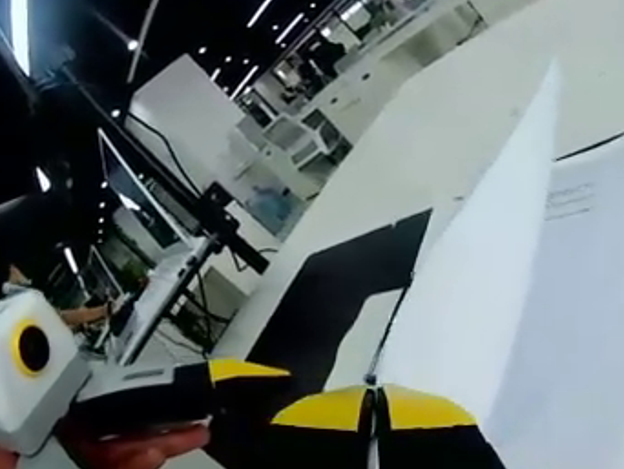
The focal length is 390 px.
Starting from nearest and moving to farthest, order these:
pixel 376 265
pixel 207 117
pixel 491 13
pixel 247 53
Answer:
pixel 376 265 < pixel 491 13 < pixel 207 117 < pixel 247 53

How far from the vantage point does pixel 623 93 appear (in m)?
0.25

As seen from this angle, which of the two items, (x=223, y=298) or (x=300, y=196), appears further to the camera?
(x=300, y=196)

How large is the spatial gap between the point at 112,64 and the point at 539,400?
4866 mm

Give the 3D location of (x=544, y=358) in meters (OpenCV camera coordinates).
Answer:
(0.117, 0.066, 0.165)

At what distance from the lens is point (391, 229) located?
44.0 cm

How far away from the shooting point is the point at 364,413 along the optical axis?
95 millimetres

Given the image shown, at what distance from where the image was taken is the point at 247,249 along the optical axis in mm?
785

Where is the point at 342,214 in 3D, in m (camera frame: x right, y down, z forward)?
(0.048, -0.032, 0.615)

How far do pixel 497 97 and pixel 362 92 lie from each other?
2.31 metres

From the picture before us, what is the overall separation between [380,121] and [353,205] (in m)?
0.39

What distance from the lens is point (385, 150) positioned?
2.252ft

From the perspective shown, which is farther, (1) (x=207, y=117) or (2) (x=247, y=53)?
(2) (x=247, y=53)

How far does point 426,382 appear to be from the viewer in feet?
0.39

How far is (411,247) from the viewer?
0.37 m

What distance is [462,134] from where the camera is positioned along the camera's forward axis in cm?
47.6

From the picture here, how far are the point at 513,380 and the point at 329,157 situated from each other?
3399mm

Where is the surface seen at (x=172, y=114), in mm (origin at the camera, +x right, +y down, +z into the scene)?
(-1753, -1447, 4380)

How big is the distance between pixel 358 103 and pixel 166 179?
2253mm

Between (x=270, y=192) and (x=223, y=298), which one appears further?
(x=270, y=192)

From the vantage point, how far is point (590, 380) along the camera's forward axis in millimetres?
134

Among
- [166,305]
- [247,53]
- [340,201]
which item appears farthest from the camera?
[247,53]

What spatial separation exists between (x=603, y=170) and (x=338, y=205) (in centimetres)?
47.9
